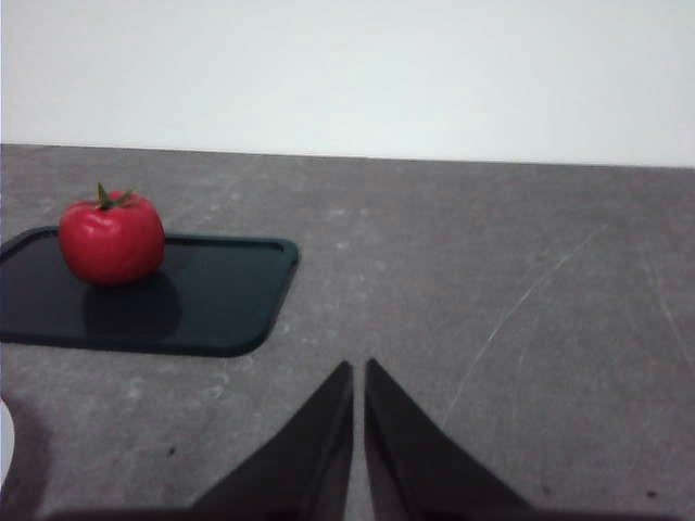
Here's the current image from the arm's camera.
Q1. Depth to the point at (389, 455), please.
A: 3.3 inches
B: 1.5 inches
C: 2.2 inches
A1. A

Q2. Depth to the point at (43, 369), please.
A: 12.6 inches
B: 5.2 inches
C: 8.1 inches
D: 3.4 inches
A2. A

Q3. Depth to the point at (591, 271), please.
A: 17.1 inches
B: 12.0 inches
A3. A

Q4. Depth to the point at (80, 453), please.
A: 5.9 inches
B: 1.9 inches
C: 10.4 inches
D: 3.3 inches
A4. C

